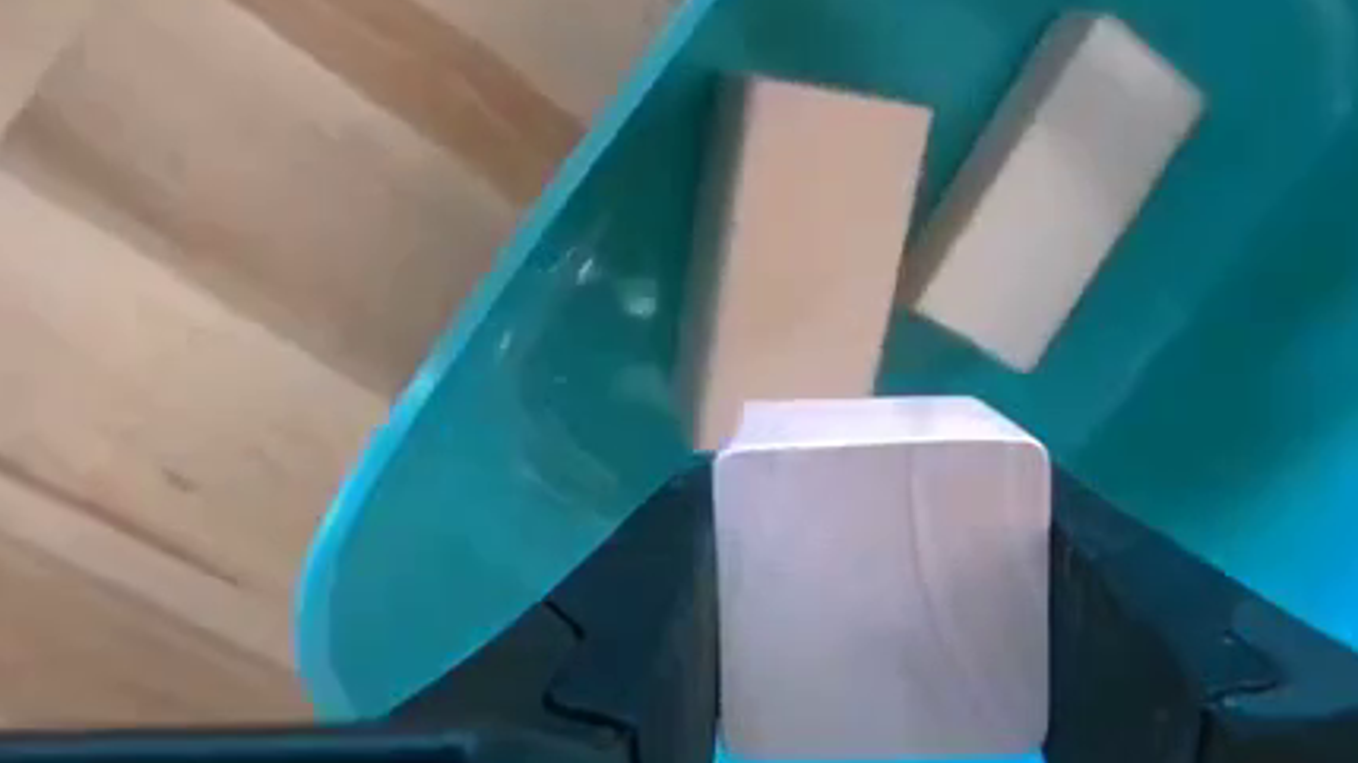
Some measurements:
Measure the width of the pale tan block seen at (1100, 112) from the image. 1.3 inches
Report the longest visible dimension of the pale tan block seen at (1100, 112). 2.4 inches
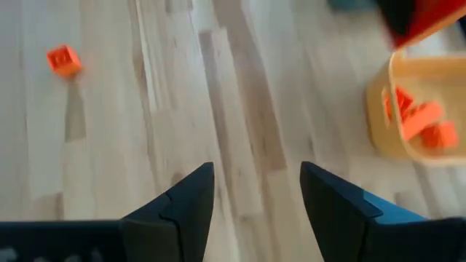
Measure the width of the orange block seen at (62, 57) from the image. 1.5 inches
